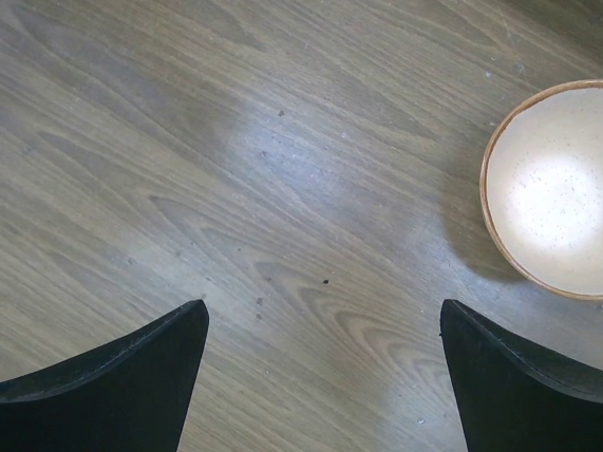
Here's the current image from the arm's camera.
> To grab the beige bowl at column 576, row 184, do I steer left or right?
right
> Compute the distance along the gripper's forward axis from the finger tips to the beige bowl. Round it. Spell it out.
twelve centimetres
